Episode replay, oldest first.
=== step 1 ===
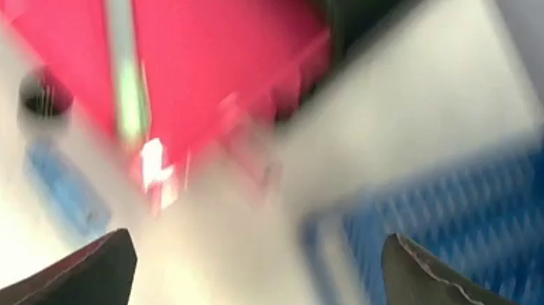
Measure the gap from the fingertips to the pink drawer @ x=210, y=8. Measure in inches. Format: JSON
{"result_in": 9.4}
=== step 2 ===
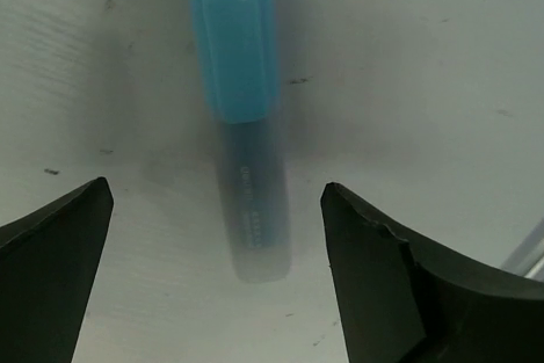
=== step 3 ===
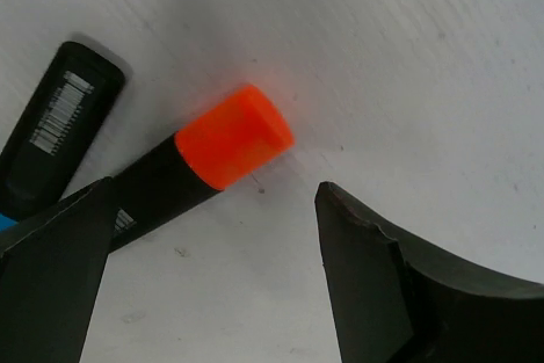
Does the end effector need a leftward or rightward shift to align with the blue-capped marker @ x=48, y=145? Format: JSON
{"result": "left"}
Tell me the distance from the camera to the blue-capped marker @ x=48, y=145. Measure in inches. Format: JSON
{"result_in": 6.3}
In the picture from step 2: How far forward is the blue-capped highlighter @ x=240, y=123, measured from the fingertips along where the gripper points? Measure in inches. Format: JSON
{"result_in": 0.5}
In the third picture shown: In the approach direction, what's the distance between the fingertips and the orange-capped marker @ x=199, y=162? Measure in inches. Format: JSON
{"result_in": 0.4}
